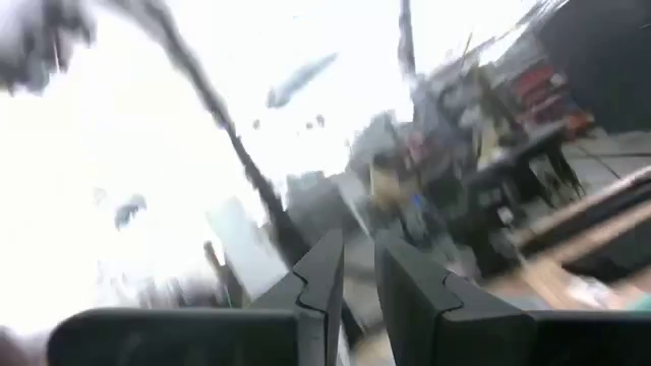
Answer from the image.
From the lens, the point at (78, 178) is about two hundred sixty-six centimetres away.
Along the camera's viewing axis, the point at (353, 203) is three hundred forty-three centimetres out.
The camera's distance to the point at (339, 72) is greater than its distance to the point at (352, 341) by two hundred forty-six centimetres.
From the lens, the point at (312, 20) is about three hundred nine centimetres away.
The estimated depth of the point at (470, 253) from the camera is seventy-four centimetres.
